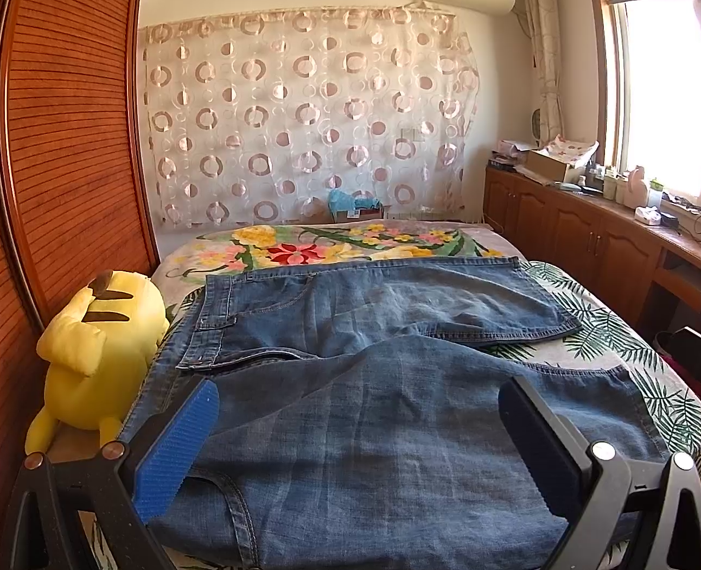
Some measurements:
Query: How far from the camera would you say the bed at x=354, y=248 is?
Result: 128.4 cm.
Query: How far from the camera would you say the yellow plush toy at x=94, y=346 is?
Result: 42.7 cm.
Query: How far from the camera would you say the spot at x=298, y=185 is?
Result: 202.9 cm.
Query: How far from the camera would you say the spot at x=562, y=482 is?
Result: 5.9 cm.
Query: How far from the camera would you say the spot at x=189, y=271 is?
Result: 99.4 cm.
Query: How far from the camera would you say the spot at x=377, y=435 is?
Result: 24.1 cm.
